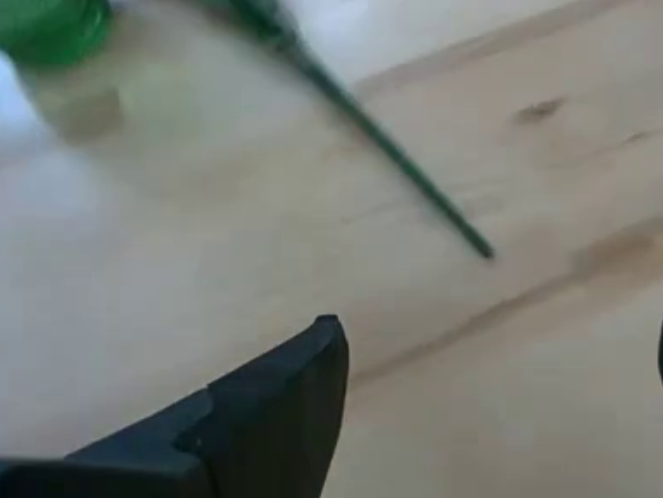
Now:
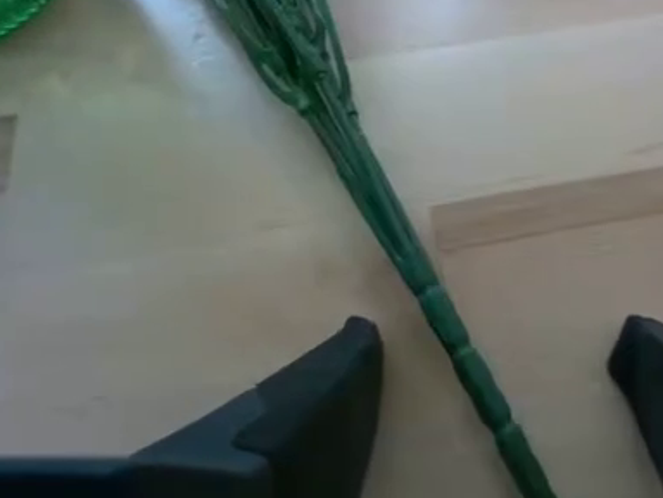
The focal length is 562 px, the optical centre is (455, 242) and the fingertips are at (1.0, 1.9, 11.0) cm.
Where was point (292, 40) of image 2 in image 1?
[262, 13]
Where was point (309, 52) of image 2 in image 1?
[273, 18]
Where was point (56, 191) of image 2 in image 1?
[161, 118]
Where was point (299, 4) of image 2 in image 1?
out of view
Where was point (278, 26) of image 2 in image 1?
[253, 8]
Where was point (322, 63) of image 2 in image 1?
[280, 22]
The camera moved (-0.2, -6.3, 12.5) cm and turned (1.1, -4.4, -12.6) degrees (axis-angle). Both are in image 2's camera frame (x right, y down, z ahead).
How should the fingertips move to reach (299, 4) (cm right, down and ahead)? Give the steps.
Match in image 1: out of view, so can't triangulate
Depth ≈ 12.0 cm
Right of the camera = (x - centre x) · depth / focal length = (299 - 455) · 12.0 / 562 = -3.3 cm
Down from the camera = (y - centre y) · depth / focal length = (4 - 242) · 12.0 / 562 = -5.1 cm
From the fingertips = (right, down, depth) - fingertips = (-3.3, -5.1, 12.0) - (1.0, 1.9, 11.0) = (-4.3, -7.0, 1.0) cm
If I closed now, would that point be between the fingertips? no
